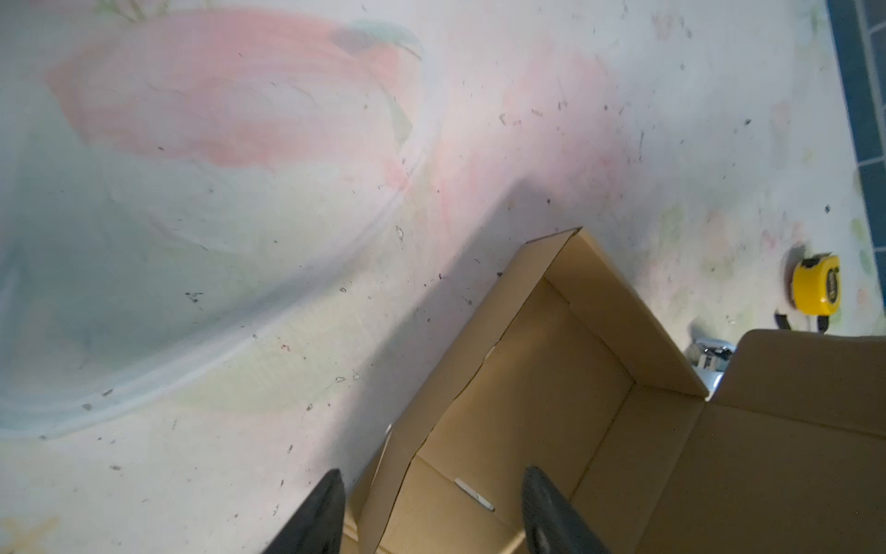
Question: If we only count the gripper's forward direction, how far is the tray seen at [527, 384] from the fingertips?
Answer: 0.112 metres

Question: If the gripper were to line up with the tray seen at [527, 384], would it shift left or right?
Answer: Right

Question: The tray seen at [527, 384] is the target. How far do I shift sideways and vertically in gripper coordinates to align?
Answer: 0.071 metres right / 0.061 metres down

